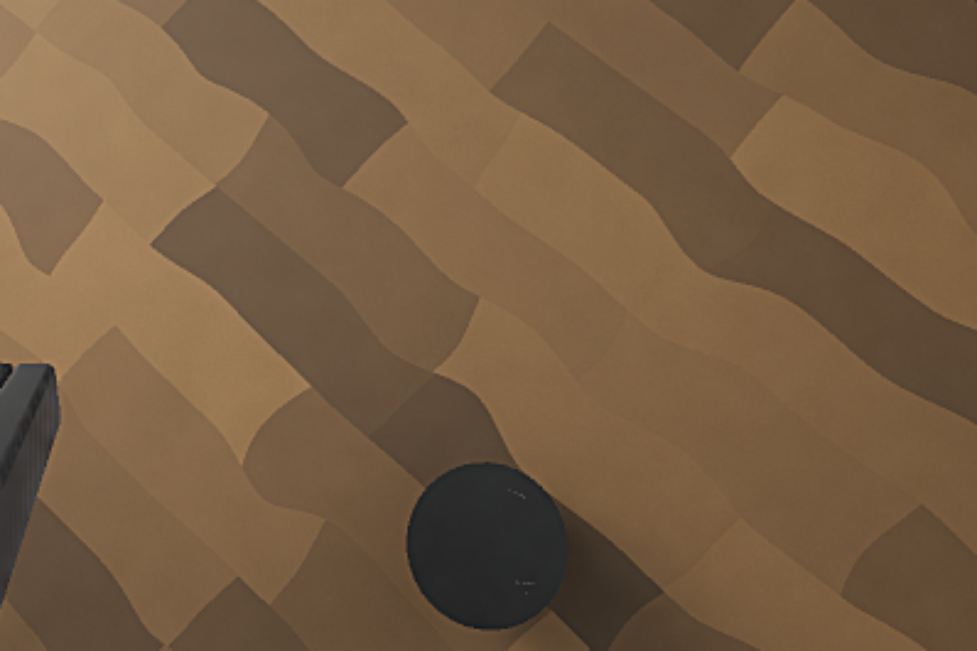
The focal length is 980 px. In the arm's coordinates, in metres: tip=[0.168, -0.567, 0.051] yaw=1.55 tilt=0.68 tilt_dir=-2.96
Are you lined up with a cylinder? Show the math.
Cylinder: at (487, 546)
Going straight down, the gripper lands at: (278, 441)
Offset right in the picture ≈ 0.055 m
Offset up in the picture ≈ -0.023 m
Picture right, in the arm's axes = (cos(yaw), sin(yaw)) = (cos(1.55), sin(1.55)) = (0.021, 1.000)
Picture up, in the arm's axes = (-sin(yaw), cos(yaw)) = (-1.000, 0.021)
Move = offset right × picture right + offset up × picture up = 0.055 × (0.021, 1.000) + (-0.023) × (-1.000, 0.021) = (0.024, 0.055) m
Goal = tip + move = (0.168, -0.567) + (0.024, 0.055) = (0.192, -0.512) m
Distance to move = √(0.024² + 0.055²) = 0.060 m
Lined up (within 0.02 m)? 0.060 ≥ 0.02, so no
